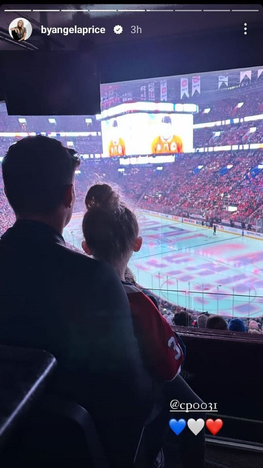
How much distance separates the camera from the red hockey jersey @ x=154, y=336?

140.8 cm

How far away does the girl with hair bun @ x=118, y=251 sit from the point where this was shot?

152.7 cm

